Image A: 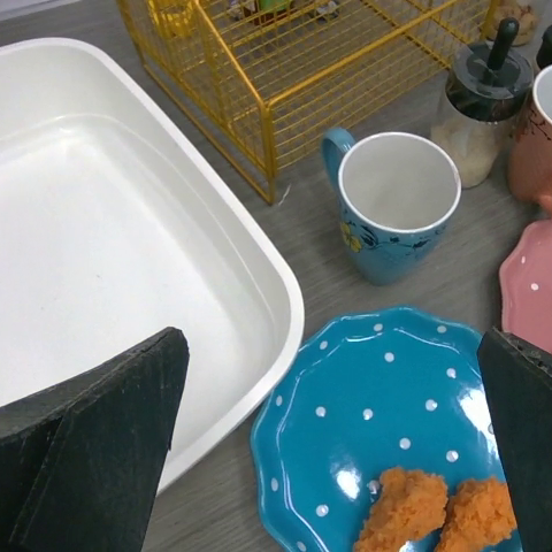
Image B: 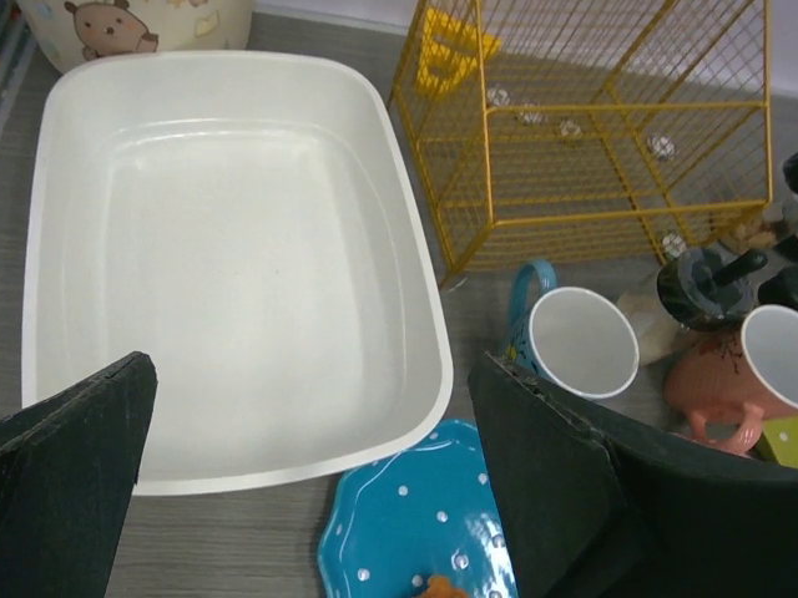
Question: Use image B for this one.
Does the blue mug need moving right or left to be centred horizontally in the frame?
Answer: Left.

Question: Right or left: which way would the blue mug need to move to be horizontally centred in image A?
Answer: Left.

